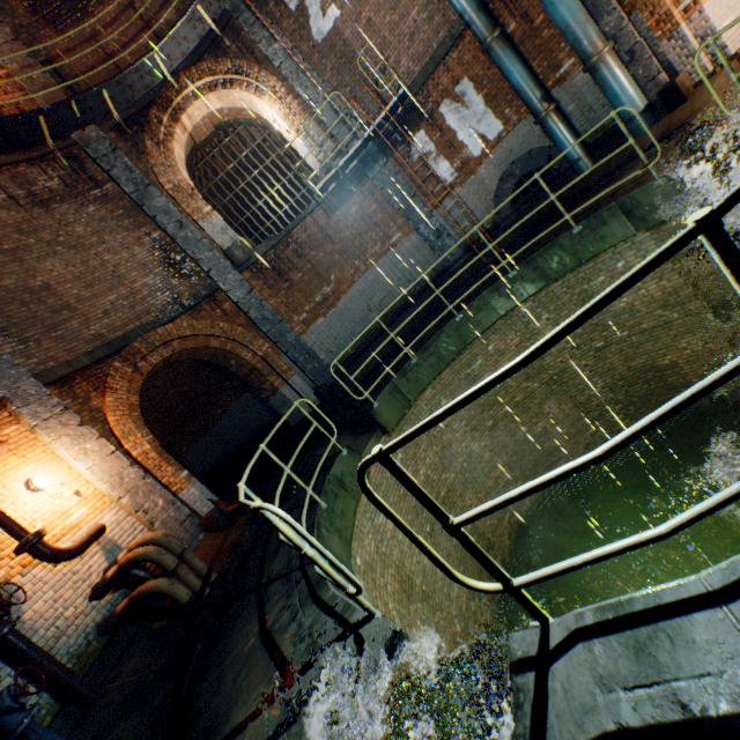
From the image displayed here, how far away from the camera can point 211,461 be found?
1719 cm

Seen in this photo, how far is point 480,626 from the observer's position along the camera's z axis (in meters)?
7.30

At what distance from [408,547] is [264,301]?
24.9 ft

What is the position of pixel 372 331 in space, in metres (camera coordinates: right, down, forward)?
(0.09, -1.24, 11.82)

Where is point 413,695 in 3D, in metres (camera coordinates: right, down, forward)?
(0.30, 2.25, 2.56)

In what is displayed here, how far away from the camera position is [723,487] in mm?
9102

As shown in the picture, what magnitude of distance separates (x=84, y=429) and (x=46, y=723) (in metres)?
4.39

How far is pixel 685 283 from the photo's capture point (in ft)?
22.7

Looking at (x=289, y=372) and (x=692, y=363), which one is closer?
(x=692, y=363)

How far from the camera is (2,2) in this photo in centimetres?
902

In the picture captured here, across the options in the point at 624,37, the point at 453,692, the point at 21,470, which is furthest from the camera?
the point at 624,37

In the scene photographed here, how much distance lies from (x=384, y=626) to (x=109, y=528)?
6.01 metres

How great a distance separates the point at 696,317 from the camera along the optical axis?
23.5 ft

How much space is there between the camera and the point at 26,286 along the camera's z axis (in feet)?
26.0

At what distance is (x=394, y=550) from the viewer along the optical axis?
6.80 meters

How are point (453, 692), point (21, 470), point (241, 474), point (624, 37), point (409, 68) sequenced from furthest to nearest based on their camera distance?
point (241, 474) → point (409, 68) → point (624, 37) → point (21, 470) → point (453, 692)

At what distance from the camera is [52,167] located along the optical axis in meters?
9.30

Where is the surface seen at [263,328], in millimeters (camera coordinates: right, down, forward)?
(-3058, -1174, 10578)

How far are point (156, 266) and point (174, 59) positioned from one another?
5663mm

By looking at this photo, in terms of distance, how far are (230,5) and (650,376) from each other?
14.2 m

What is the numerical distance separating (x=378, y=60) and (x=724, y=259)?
1164 centimetres

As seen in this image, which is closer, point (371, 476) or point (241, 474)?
point (371, 476)
